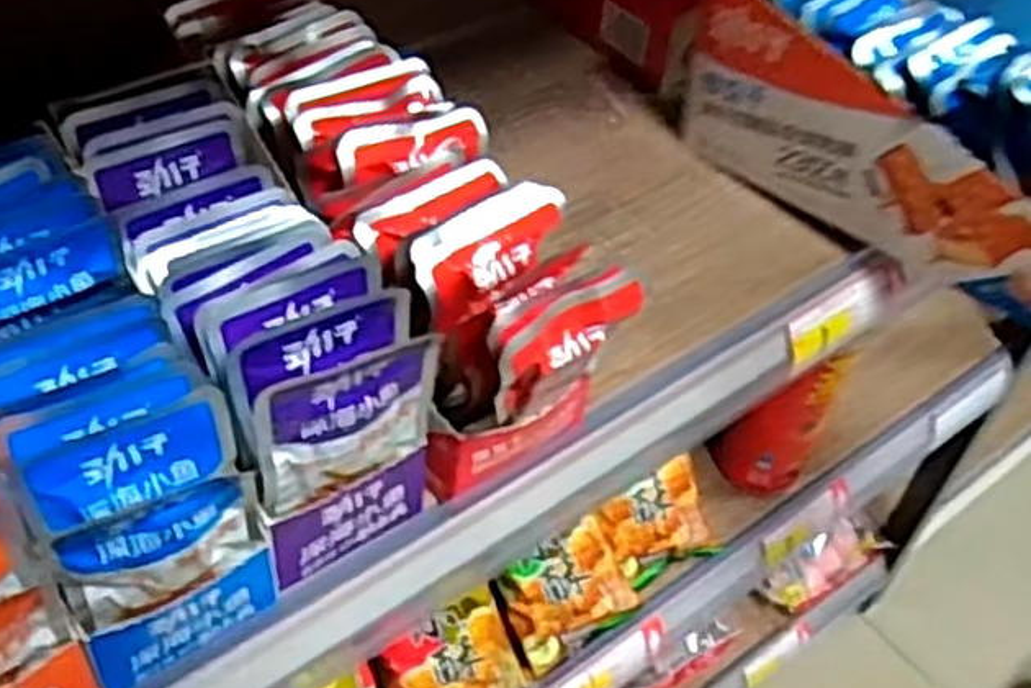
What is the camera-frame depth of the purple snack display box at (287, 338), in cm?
45.1
